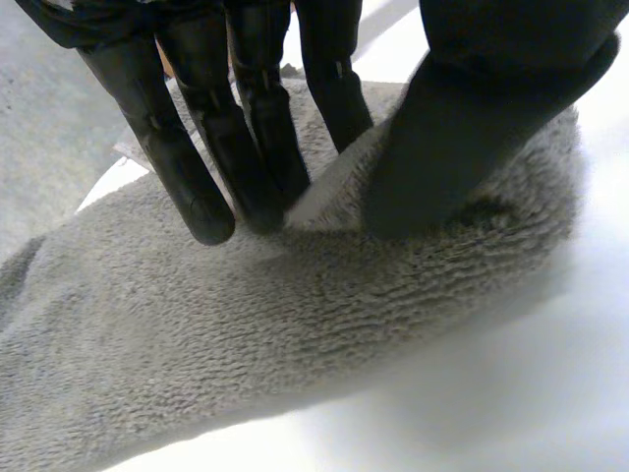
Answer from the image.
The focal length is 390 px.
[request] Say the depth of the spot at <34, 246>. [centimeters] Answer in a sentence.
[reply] It's 28.8 centimetres away.
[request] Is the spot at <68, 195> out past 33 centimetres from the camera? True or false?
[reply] True
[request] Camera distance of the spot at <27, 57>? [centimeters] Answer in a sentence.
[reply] The camera is 87.6 centimetres from the spot at <27, 57>.
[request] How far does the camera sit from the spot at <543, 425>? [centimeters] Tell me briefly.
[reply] 9.7 centimetres, roughly.
